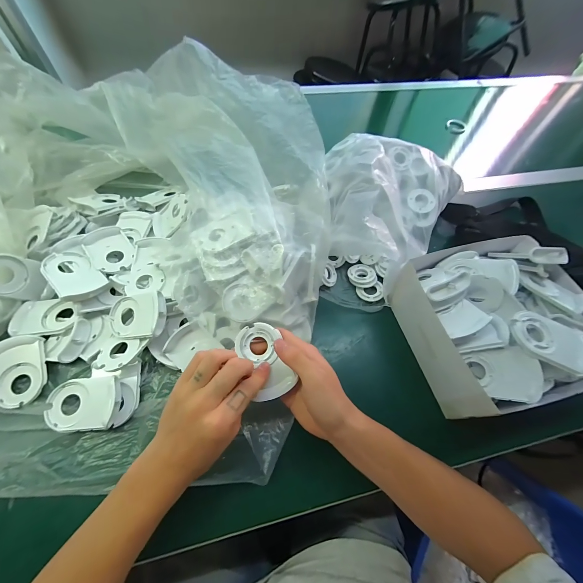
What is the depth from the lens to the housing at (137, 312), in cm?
34.0
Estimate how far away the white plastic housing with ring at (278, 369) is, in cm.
29.3
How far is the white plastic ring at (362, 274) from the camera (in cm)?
42.5
